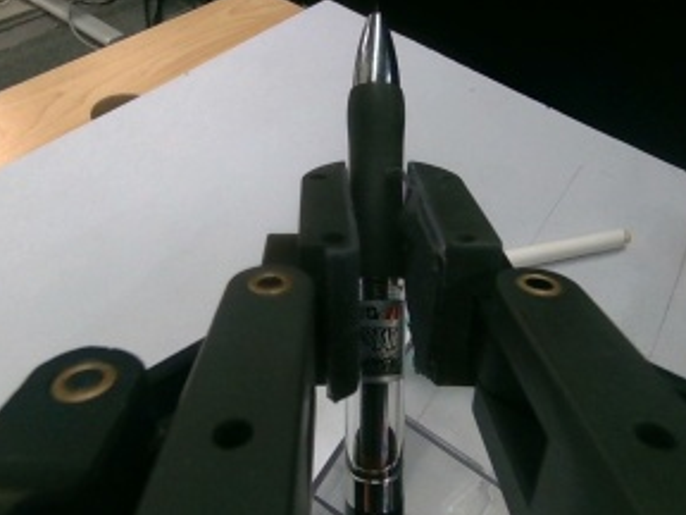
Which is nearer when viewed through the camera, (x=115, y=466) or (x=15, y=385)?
(x=115, y=466)

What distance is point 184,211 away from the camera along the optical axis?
0.326m

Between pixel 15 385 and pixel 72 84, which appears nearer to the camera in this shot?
pixel 15 385

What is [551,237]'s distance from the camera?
1.176 feet

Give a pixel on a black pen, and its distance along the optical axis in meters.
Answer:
(372,151), 0.102 meters

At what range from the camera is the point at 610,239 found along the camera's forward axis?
1.145ft

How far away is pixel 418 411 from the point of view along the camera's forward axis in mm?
264

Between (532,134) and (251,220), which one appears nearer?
(251,220)

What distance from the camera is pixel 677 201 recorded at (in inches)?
15.92

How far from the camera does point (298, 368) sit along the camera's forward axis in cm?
6.3

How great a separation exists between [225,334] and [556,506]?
45 millimetres

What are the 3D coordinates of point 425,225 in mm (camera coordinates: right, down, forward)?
(14, -6, 91)

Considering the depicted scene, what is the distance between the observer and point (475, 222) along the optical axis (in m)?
0.089

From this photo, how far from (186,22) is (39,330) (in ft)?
1.169

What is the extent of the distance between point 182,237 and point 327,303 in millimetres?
251

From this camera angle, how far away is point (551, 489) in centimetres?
6.2

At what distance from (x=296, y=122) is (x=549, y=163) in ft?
0.663

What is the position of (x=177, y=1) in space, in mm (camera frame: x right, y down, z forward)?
(-521, -806, 1616)
